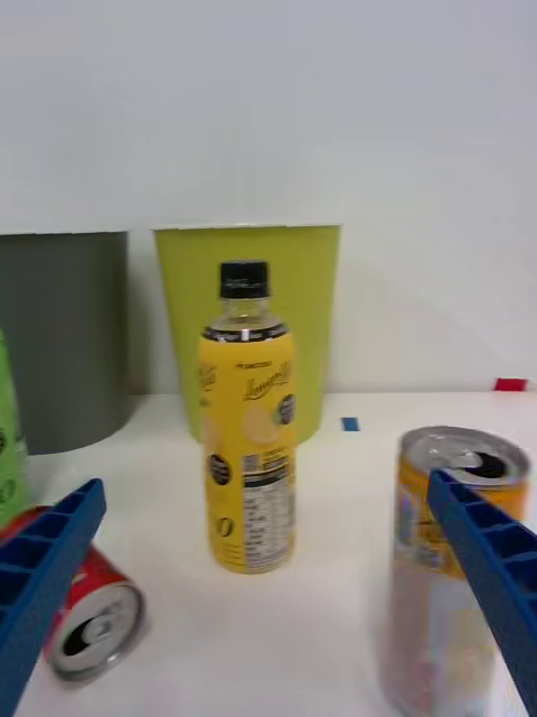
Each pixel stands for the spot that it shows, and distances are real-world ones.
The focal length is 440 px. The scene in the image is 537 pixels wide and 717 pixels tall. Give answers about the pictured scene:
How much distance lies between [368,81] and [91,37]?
0.322m

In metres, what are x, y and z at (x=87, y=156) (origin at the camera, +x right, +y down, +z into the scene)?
(-0.219, -0.248, 0.533)

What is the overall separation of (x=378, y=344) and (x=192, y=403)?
0.279m

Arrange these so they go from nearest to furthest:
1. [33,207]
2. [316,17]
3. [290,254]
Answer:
[290,254] → [316,17] → [33,207]

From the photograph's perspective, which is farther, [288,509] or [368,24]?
[368,24]

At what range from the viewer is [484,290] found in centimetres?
58.0

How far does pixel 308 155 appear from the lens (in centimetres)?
53.2

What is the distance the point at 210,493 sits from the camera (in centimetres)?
29.2

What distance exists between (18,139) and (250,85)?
287 millimetres

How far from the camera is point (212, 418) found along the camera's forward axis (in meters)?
0.271

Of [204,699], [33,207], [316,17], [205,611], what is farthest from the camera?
[33,207]

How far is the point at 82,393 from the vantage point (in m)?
0.464

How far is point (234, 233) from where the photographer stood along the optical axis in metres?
0.381

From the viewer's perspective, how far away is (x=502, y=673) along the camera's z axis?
0.231 metres

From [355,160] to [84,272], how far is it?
34.3cm

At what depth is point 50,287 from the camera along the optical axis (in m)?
0.412

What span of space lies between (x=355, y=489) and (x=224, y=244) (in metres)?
0.248

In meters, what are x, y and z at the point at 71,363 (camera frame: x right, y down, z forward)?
(-0.201, 0.004, 0.448)

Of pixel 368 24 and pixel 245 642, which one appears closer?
pixel 245 642

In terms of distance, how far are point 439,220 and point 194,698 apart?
545 mm

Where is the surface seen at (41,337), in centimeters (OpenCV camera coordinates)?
(-21.9, -2.1, 42.4)

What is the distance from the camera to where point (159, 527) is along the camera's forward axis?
1.151 ft

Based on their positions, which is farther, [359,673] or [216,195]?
[216,195]
